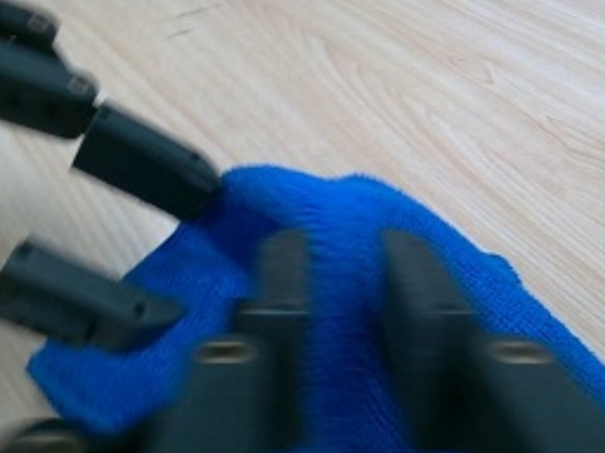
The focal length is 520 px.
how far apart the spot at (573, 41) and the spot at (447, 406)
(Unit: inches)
12.6 in.
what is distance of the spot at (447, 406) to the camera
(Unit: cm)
7.7 cm.
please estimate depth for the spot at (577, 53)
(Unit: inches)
12.3 in.
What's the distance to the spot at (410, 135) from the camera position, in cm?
25.5 cm.
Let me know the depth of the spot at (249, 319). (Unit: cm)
7.8 cm.
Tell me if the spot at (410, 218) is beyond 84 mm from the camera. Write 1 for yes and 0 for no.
1
